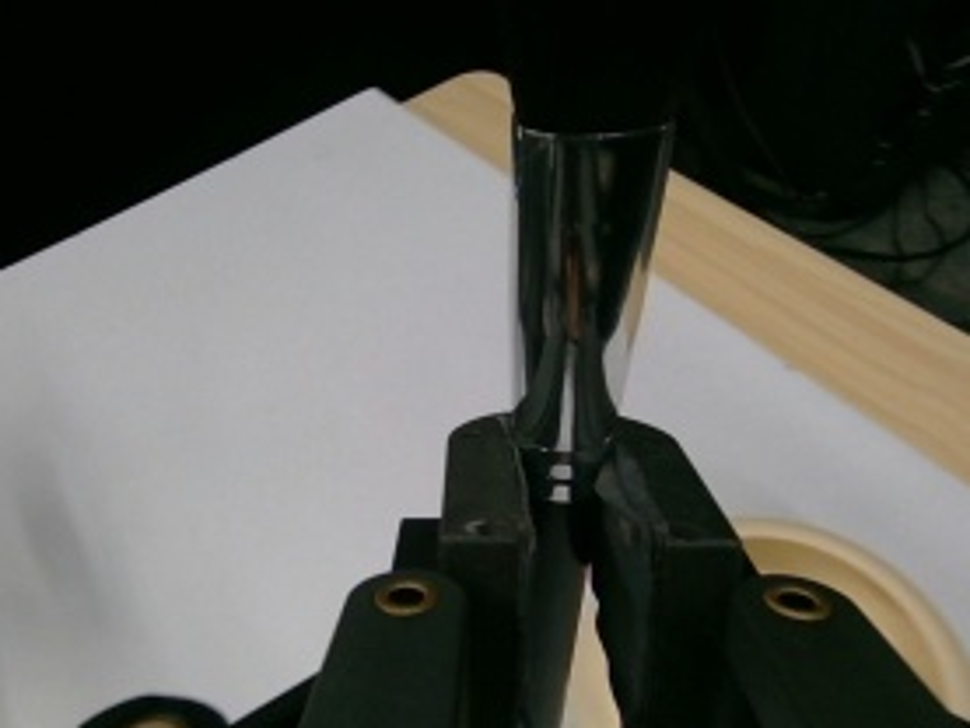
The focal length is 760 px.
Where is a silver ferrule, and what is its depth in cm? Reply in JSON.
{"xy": [590, 176], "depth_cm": 7.1}
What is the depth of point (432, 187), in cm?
50.0
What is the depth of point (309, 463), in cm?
37.5
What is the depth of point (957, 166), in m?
1.41
